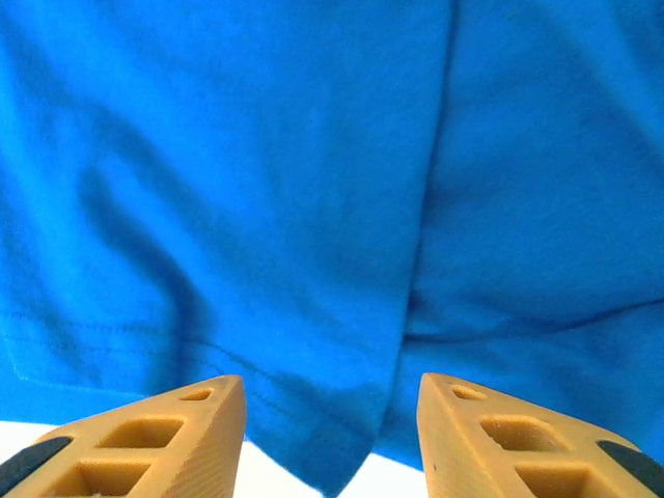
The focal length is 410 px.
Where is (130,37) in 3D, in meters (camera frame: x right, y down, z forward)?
(-0.055, -0.058, 0.113)

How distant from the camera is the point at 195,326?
132mm

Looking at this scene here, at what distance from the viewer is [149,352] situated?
0.128 m

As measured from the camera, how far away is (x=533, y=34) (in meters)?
0.089

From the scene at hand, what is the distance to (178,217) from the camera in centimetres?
12.3

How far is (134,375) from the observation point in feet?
0.421

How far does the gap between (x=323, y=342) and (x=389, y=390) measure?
0.024 meters

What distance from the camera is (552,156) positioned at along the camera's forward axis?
3.63 inches

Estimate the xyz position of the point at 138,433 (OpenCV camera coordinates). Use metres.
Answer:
(-0.034, 0.033, 0.072)

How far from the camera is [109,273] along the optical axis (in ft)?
0.410

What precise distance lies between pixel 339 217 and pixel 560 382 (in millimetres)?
70

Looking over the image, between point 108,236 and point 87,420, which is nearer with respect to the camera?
point 87,420

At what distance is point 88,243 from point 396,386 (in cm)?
10.2

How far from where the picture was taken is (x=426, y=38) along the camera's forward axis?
9.5cm

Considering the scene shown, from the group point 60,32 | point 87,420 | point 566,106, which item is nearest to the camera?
point 87,420

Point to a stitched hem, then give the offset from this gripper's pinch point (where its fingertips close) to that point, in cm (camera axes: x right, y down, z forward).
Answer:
(301, 415), offset (-1.0, 2.0, 3.7)

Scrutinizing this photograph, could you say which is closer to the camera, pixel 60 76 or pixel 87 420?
pixel 87 420

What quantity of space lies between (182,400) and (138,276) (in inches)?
2.36
